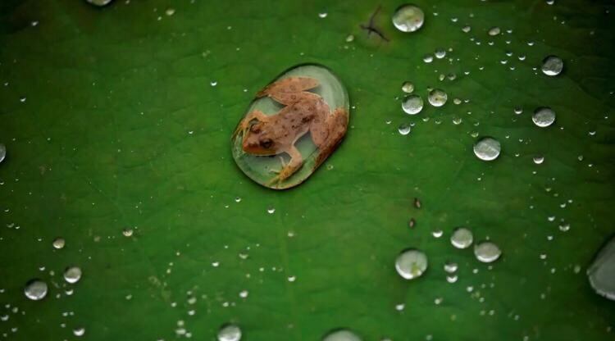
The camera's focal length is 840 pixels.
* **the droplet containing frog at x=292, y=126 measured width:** 2 cm
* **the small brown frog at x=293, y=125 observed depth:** 16 cm
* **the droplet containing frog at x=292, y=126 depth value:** 16 cm
